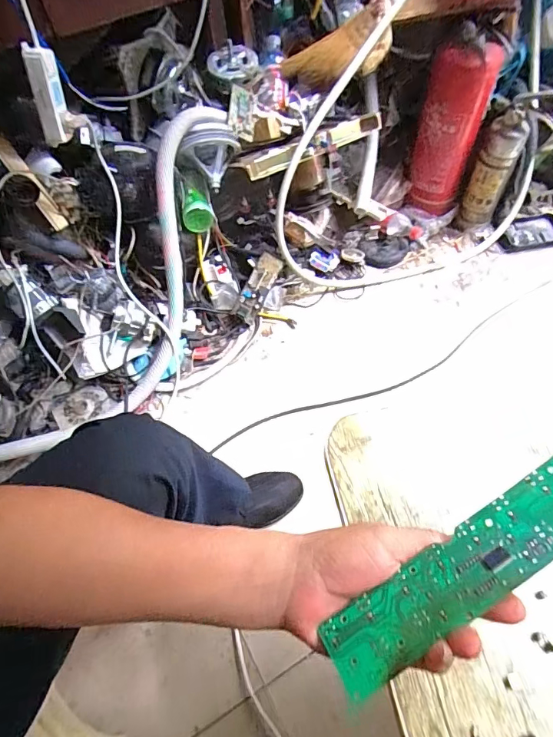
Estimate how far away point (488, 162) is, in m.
1.071
